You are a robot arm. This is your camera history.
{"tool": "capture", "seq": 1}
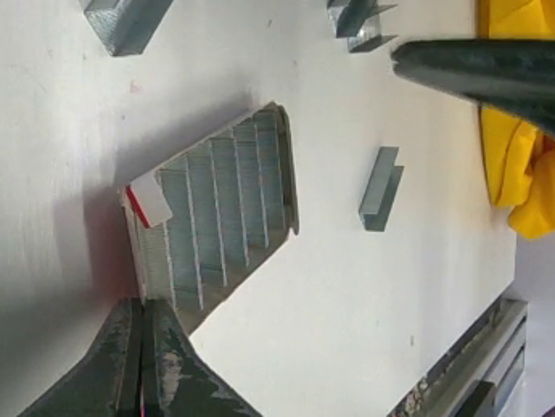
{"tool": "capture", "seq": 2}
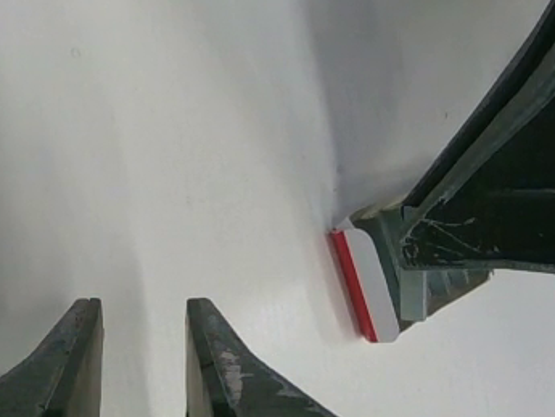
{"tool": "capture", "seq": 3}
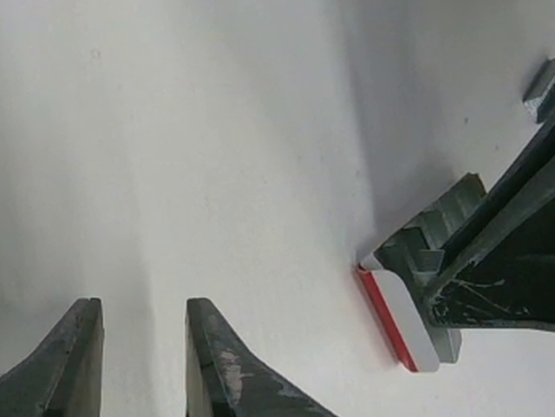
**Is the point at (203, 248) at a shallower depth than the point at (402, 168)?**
yes

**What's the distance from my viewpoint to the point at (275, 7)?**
About 23.2 centimetres.

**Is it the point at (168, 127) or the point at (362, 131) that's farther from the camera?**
My answer is the point at (362, 131).

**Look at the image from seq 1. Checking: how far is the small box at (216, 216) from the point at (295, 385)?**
About 9.4 centimetres apart.

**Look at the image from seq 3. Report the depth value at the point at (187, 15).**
20.6 centimetres.

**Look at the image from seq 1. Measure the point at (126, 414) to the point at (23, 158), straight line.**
Approximately 6.2 centimetres.

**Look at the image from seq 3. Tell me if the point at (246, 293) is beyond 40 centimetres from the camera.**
no

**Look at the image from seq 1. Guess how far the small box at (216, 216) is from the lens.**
Maybe 17.9 centimetres.

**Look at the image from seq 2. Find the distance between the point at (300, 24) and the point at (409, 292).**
It's about 9.7 centimetres.

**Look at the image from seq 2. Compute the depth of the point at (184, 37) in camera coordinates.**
It's roughly 20.9 centimetres from the lens.

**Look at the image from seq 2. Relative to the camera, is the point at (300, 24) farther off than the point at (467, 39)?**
no

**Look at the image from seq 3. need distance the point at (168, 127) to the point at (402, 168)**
roughly 10.0 centimetres

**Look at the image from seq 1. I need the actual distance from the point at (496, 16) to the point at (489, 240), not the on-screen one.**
Roughly 17.5 centimetres.

